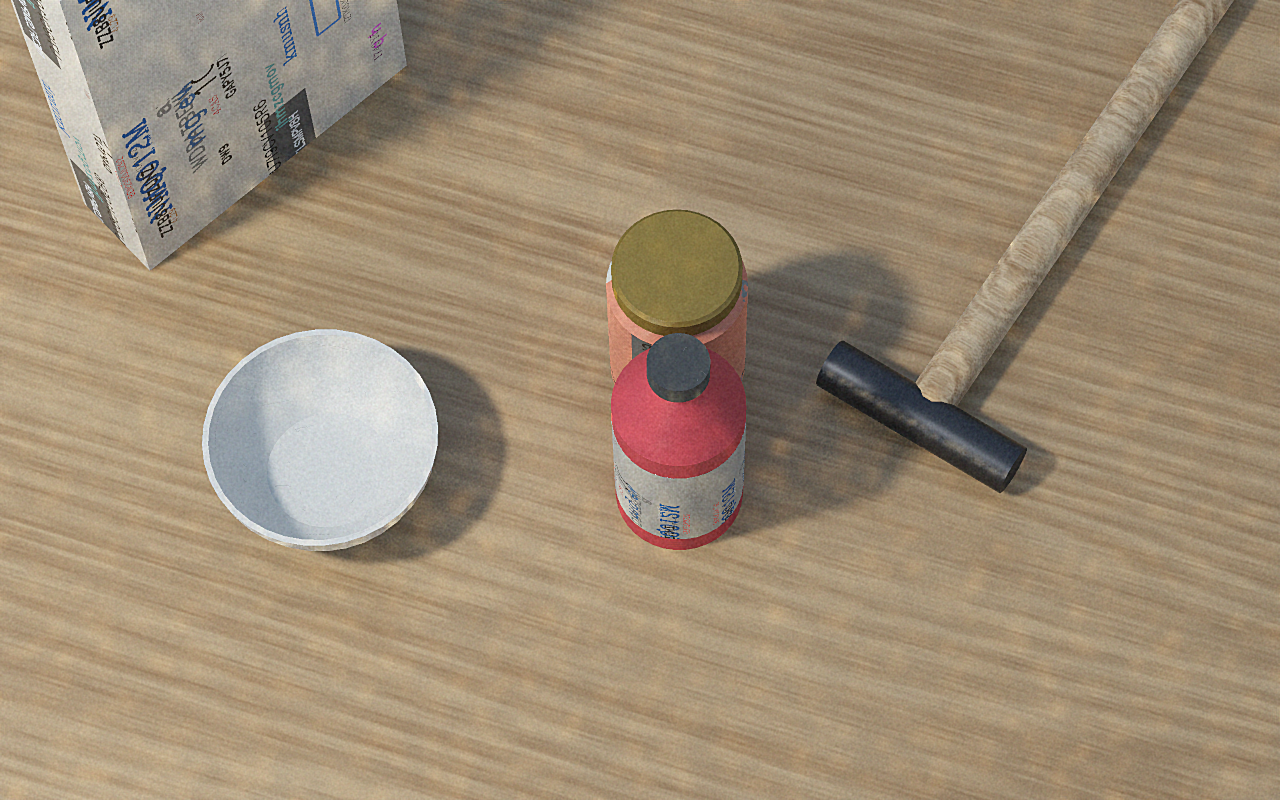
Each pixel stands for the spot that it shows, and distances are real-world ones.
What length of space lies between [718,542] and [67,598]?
0.330 m

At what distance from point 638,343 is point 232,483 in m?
0.221

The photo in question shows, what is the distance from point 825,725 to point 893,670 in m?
0.045

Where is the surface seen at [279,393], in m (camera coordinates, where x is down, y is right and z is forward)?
(-0.003, -0.185, 1.683)

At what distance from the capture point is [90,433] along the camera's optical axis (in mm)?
1696

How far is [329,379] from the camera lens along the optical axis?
1686 mm

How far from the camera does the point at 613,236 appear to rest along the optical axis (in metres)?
1.738

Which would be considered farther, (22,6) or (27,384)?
(27,384)

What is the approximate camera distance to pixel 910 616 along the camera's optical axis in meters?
1.648

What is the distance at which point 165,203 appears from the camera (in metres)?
1.693

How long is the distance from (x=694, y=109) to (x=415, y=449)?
25.3cm

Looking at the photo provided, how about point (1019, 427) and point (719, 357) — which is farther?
point (1019, 427)

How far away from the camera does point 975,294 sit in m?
1.721

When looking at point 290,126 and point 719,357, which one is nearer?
point 719,357

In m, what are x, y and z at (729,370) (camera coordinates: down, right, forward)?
(-0.014, 0.043, 1.579)

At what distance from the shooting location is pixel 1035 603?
5.414 feet

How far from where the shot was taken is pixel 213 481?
1631 mm
